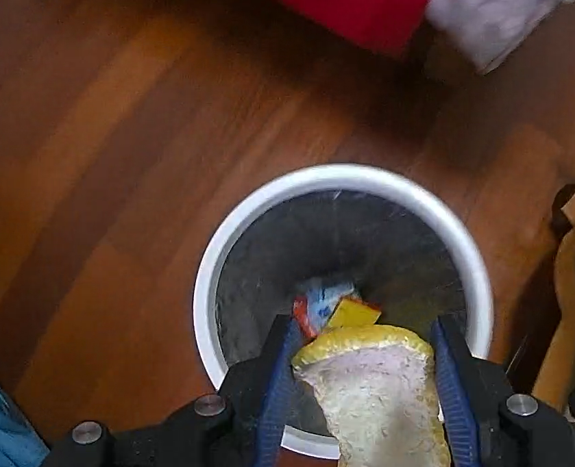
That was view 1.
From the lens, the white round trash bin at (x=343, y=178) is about 372mm away.
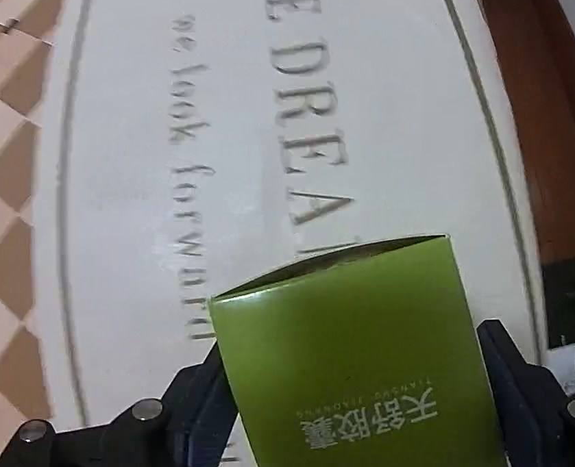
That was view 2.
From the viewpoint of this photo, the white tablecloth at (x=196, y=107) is 214mm away.
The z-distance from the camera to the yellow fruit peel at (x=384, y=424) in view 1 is 118mm.
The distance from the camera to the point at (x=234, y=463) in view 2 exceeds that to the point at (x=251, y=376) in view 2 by 87mm.
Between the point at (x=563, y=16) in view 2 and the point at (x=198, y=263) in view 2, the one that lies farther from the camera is the point at (x=563, y=16) in view 2.
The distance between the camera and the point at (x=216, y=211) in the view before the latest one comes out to 663mm.
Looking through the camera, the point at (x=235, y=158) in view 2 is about 206mm away.
